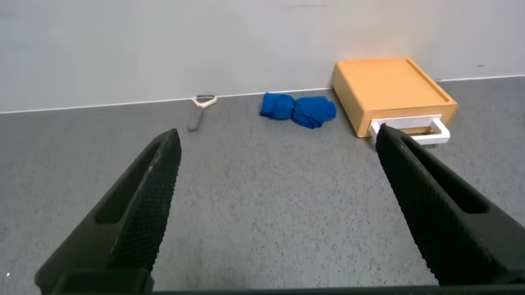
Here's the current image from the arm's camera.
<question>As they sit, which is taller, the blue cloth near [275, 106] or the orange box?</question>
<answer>The orange box.</answer>
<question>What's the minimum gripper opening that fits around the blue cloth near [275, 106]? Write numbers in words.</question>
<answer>Three inches.</answer>
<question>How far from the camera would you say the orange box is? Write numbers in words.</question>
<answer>Twenty-three inches.</answer>
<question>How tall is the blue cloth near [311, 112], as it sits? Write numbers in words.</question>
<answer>Two inches.</answer>
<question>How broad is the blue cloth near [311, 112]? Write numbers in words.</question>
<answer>Four inches.</answer>
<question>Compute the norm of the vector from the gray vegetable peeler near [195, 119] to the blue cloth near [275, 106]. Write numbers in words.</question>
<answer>Eight inches.</answer>
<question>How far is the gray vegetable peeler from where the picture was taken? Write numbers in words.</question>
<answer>Twenty-five inches.</answer>
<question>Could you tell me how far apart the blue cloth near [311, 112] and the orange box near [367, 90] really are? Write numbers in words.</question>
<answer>Five inches.</answer>
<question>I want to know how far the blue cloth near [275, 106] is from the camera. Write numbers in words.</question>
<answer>Twenty-four inches.</answer>
